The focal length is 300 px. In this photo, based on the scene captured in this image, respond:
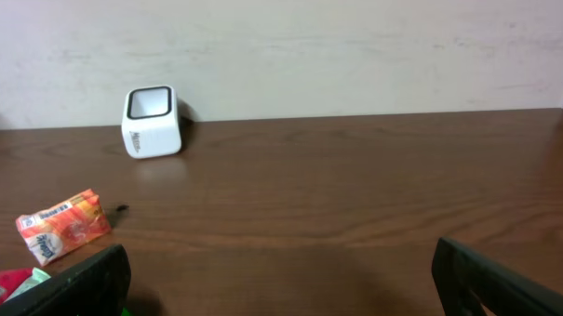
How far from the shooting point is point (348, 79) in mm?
560

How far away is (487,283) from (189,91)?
1.888ft

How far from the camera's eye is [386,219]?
0.342 metres

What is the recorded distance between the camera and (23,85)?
57.8 cm

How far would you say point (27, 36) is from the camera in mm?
530

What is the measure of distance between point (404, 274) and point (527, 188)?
22.9cm

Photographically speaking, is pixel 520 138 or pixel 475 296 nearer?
pixel 475 296

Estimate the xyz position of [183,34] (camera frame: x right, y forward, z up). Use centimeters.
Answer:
(-17.1, 52.5, 21.6)

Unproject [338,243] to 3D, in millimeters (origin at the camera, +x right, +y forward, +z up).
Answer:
(59, 315, -89)

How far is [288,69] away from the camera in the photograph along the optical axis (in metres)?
0.553

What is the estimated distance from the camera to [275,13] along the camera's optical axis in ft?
1.655

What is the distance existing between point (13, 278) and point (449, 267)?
13.67 inches

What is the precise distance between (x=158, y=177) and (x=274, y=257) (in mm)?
234

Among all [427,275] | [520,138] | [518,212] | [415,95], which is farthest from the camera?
[415,95]

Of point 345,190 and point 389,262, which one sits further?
point 345,190

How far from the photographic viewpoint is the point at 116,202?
0.394m

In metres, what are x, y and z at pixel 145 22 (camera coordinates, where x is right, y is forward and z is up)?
(-0.236, 0.516, 0.235)

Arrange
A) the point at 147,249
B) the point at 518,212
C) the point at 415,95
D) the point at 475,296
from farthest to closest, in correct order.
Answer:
the point at 415,95
the point at 518,212
the point at 147,249
the point at 475,296

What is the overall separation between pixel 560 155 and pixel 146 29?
2.233ft

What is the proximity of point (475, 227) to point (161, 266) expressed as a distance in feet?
1.086

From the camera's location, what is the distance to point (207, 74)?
0.561m

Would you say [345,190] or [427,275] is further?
[345,190]

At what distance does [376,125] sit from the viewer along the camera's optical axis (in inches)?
21.92
